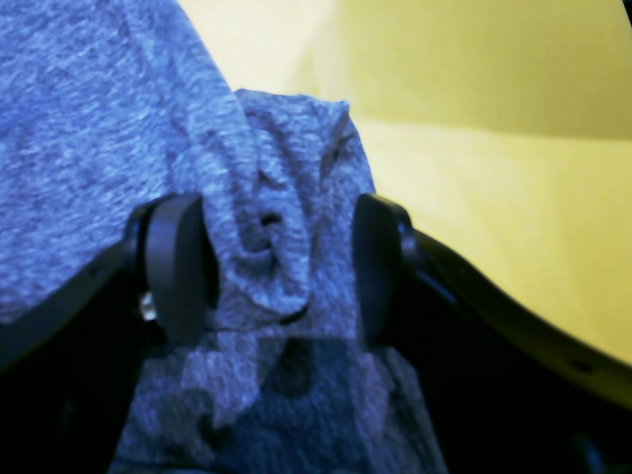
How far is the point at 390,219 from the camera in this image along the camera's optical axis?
8.9cm

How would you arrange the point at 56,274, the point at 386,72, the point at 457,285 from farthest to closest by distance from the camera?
the point at 386,72, the point at 56,274, the point at 457,285

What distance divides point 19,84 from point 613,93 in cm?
23.5

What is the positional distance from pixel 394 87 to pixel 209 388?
0.421 ft

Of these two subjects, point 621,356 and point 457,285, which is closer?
point 457,285

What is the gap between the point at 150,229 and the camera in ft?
0.263

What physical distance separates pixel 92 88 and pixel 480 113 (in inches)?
5.73

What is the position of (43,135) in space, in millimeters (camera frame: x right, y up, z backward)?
(-85, 32, -108)

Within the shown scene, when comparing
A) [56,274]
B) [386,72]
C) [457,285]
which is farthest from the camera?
[386,72]

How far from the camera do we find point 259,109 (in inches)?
4.43

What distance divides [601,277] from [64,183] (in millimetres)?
205

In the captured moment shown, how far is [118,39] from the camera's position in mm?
115

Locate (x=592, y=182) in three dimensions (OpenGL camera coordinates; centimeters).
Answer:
(11.9, 2.4, -16.0)

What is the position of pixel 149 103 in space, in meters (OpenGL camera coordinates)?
(-0.053, 0.043, -0.113)

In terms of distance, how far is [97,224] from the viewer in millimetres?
107

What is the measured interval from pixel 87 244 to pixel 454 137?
13.9 cm

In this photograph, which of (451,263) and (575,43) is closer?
(451,263)

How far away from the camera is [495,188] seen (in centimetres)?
15.0

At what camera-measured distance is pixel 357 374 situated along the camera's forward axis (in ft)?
0.355

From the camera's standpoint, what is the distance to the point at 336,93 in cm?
14.1

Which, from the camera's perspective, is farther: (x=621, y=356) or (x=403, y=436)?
(x=621, y=356)

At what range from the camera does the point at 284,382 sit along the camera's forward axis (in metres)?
0.106

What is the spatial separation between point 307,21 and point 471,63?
70 millimetres
